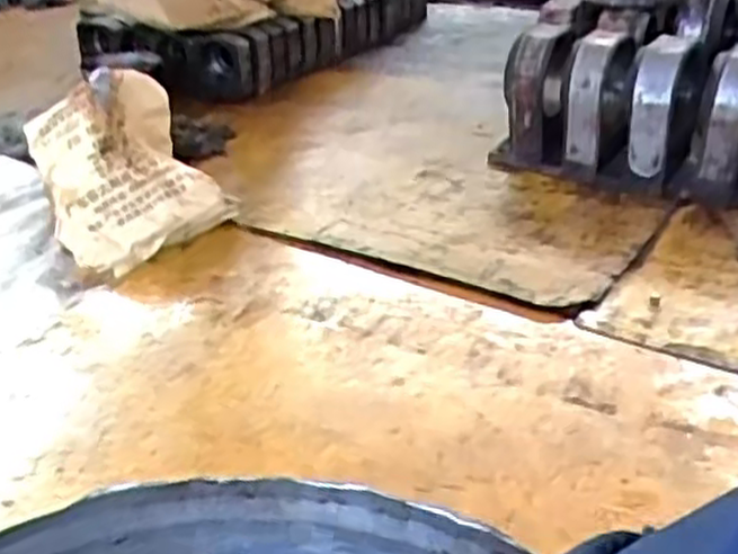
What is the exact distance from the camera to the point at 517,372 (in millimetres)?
1387

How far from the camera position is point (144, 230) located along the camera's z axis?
1.603 m

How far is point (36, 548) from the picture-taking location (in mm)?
585

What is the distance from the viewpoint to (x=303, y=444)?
1.171 meters

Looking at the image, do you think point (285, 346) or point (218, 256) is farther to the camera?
point (218, 256)

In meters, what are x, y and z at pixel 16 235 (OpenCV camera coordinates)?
(-0.718, -0.084, 1.762)

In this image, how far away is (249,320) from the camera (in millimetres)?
1413

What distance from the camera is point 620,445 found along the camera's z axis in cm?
118.5

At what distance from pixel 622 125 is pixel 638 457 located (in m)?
1.350

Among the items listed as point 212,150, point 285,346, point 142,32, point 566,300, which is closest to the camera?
point 285,346

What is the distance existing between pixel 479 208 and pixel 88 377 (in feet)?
3.280

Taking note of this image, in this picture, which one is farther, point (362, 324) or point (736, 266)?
point (736, 266)

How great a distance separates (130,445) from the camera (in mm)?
1186

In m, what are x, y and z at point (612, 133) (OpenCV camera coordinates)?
(0.647, -0.382, 2.308)

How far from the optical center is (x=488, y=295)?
1564 mm

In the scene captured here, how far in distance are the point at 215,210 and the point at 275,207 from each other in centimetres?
16.1

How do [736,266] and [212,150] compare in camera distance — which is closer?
[736,266]

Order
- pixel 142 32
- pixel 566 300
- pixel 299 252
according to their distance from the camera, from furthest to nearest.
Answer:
pixel 142 32, pixel 299 252, pixel 566 300

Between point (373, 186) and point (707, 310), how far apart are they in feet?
2.801

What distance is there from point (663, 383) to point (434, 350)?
36.4 cm

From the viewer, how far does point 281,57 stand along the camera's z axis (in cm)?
255.5

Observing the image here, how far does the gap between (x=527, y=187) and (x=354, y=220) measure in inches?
21.15

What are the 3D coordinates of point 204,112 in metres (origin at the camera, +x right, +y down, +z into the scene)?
(-0.432, -0.434, 2.274)
